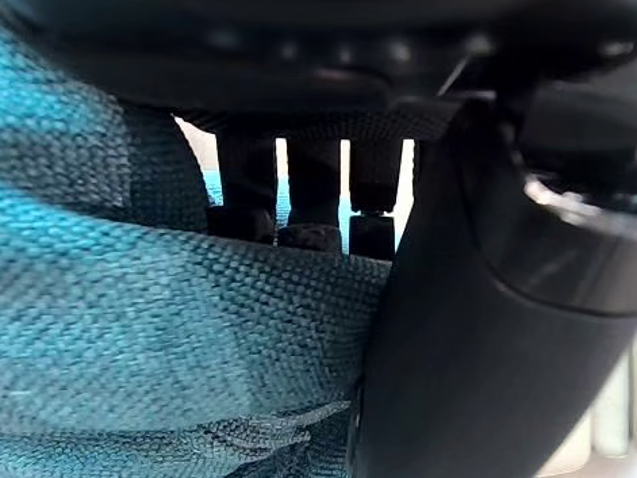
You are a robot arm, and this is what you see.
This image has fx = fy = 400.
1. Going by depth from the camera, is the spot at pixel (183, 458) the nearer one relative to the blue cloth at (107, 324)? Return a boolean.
False
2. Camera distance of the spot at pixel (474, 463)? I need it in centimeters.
6.1cm.
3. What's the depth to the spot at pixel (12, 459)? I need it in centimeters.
7.7cm.
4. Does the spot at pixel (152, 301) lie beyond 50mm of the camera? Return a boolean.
True
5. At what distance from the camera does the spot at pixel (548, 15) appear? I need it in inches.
1.8in.
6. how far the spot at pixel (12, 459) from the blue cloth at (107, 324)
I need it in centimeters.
3.9cm.
